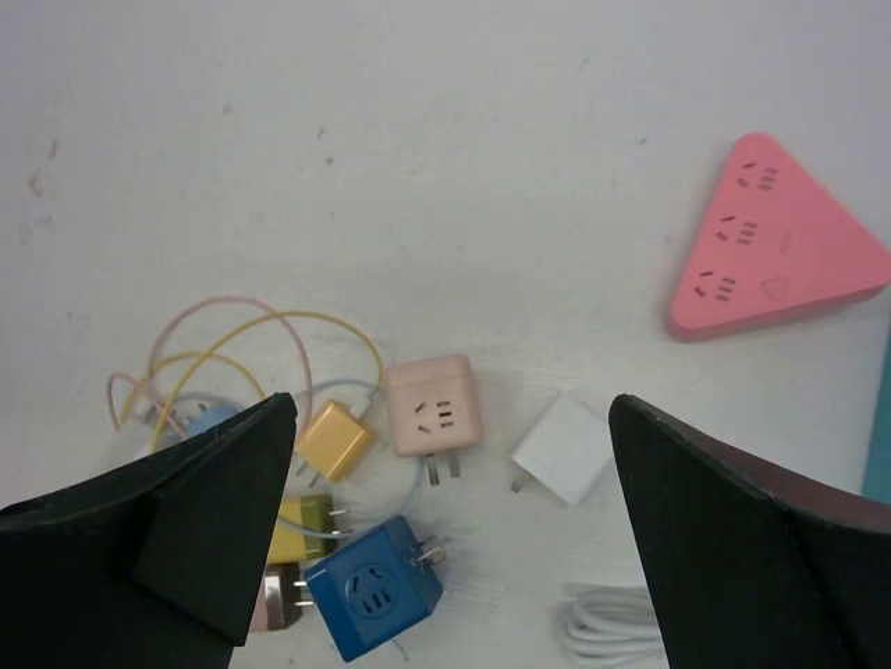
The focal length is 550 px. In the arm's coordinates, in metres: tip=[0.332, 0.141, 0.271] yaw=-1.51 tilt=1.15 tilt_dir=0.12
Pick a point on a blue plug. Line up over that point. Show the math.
Blue plug: at (376, 588)
Going straight down, the gripper lands at: (502, 461)
Error right in the image ~ -0.073 m
Error up in the image ~ -0.077 m
Image right, in the arm's axes = (cos(yaw), sin(yaw)) = (cos(-1.51), sin(-1.51)) = (0.061, -0.998)
Image up, in the arm's axes = (-sin(yaw), cos(yaw)) = (0.998, 0.061)
Move = error right * image right + error up * image up = -0.073 * (0.061, -0.998) + (-0.077) * (0.998, 0.061) = (-0.081, 0.068) m
Goal = tip + move = (0.332, 0.141) + (-0.081, 0.068) = (0.251, 0.209) m
Length of the move = sqrt((-0.081)**2 + 0.068**2) = 0.106 m
Lined up already (within 0.02 m)? 0.106 >= 0.02, so no
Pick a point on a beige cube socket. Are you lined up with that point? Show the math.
Beige cube socket: at (435, 411)
Going straight down, the gripper lands at: (502, 461)
Error right in the image ~ -0.036 m
Error up in the image ~ 0.026 m
Image right, in the arm's axes = (cos(yaw), sin(yaw)) = (cos(-1.51), sin(-1.51)) = (0.061, -0.998)
Image up, in the arm's axes = (-sin(yaw), cos(yaw)) = (0.998, 0.061)
Move = error right * image right + error up * image up = -0.036 * (0.061, -0.998) + 0.026 * (0.998, 0.061) = (0.024, 0.038) m
Goal = tip + move = (0.332, 0.141) + (0.024, 0.038) = (0.356, 0.179) m
Length of the move = sqrt(0.024**2 + 0.038**2) = 0.045 m
Lined up (within 0.02 m)? 0.045 >= 0.02, so no
